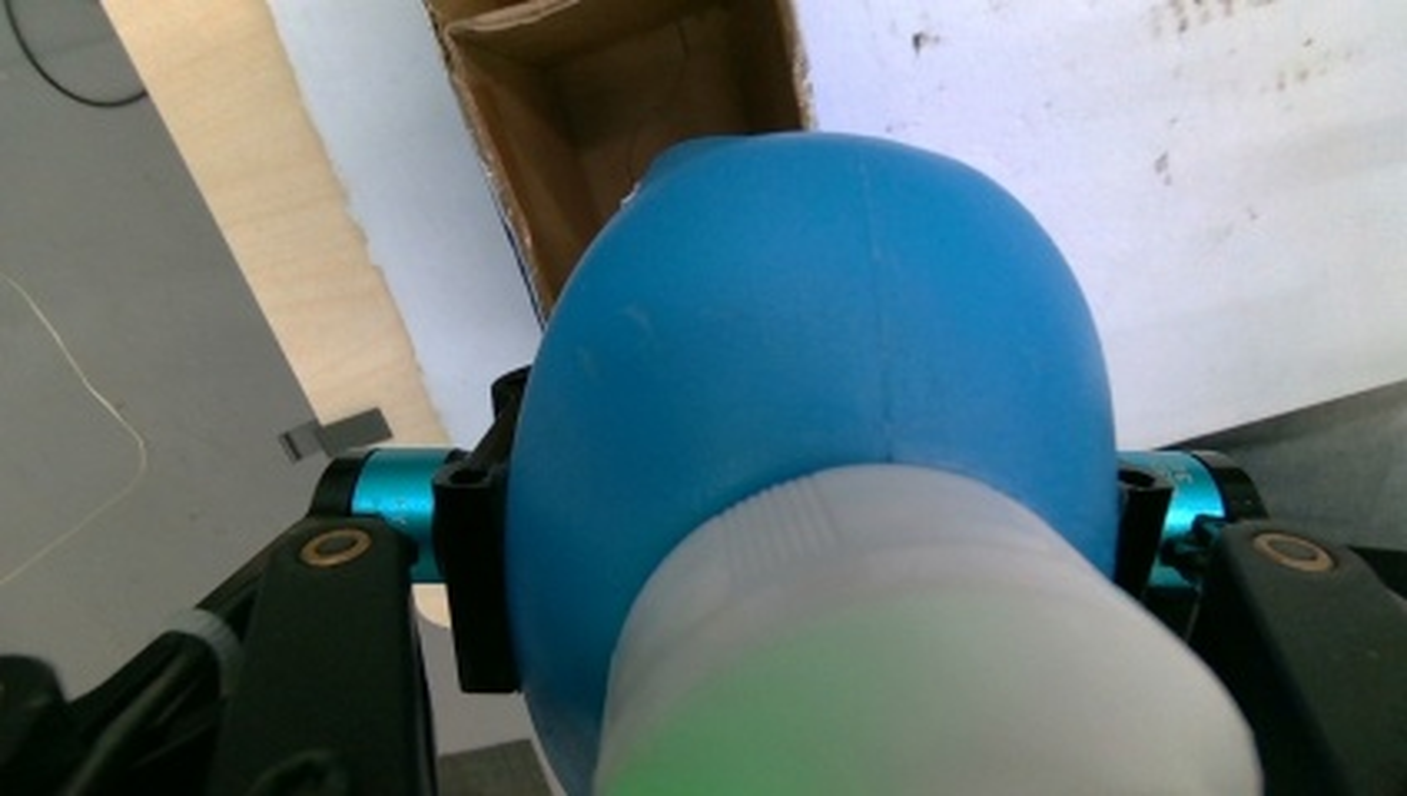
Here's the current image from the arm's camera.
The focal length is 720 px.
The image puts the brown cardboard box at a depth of 35.0 centimeters.
